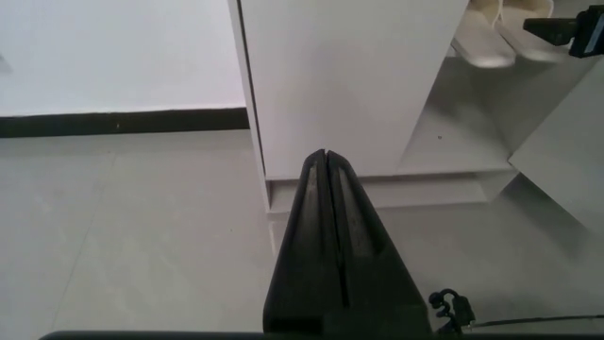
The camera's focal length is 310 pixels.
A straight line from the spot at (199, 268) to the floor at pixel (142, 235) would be 12.2 centimetres long.
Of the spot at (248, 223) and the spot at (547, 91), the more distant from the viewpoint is the spot at (248, 223).
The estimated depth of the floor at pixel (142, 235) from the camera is 51.9 centimetres.
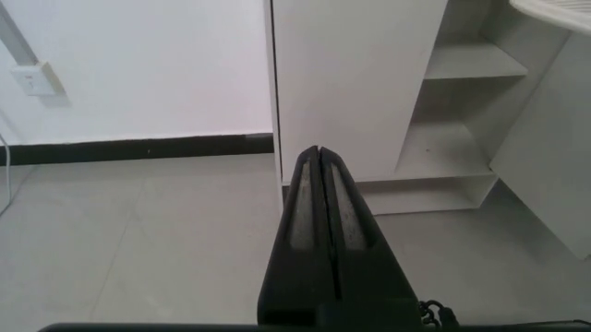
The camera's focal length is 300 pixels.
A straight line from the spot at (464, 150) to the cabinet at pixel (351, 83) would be 31.3 centimetres long.
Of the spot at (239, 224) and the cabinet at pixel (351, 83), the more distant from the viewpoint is the spot at (239, 224).
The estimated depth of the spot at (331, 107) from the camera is 42.7 centimetres.
